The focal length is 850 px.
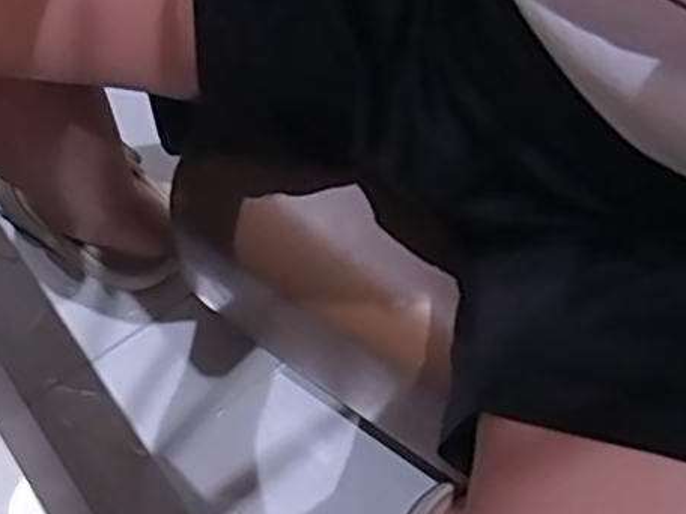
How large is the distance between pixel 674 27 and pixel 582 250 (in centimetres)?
10.8

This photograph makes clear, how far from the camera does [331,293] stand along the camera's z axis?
48.0 cm

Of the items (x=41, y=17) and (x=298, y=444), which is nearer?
(x=41, y=17)

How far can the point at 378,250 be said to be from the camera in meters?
0.468

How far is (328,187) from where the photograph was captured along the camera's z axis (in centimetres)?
47.5

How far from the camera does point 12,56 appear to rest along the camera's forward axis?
325 millimetres

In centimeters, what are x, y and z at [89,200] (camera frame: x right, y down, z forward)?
(-16.1, -3.6, 51.7)

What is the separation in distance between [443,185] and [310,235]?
10.8 centimetres

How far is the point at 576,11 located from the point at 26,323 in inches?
32.86

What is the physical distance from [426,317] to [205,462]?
251 millimetres

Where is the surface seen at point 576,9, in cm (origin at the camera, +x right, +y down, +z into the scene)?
(6.9, -7.7, 28.7)

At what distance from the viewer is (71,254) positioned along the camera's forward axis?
628 millimetres

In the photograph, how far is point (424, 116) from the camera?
0.370 m

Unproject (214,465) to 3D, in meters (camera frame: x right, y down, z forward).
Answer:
(-0.098, 0.156, 0.629)

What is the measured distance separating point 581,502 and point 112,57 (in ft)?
0.783

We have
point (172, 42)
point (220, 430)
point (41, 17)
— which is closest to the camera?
point (41, 17)

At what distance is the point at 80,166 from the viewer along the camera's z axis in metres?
0.484

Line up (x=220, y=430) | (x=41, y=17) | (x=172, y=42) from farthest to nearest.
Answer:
(x=220, y=430) → (x=172, y=42) → (x=41, y=17)

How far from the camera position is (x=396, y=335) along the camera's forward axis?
1.554 feet

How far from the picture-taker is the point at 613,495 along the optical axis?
0.287 meters

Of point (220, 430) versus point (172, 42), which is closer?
point (172, 42)

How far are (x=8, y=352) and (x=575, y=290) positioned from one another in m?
0.789
